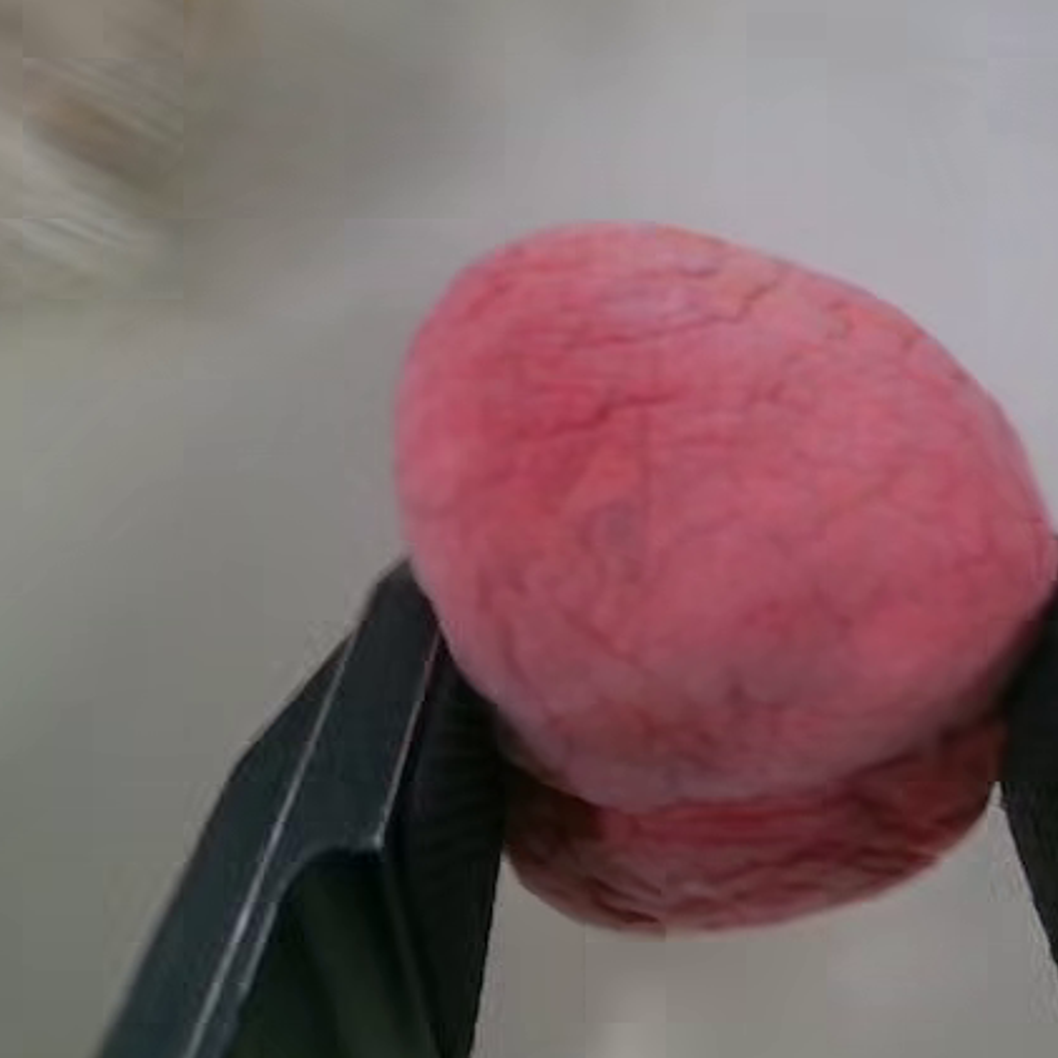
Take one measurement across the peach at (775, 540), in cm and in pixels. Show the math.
Real size ≈ 4.5 cm
Opposite edges: (450, 649), (1025, 457)
Size in pixels = √((1025 - 450)² + (649 - 457)²) = 606 px
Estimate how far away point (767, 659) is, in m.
0.06
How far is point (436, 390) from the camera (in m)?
0.07
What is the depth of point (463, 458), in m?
0.07
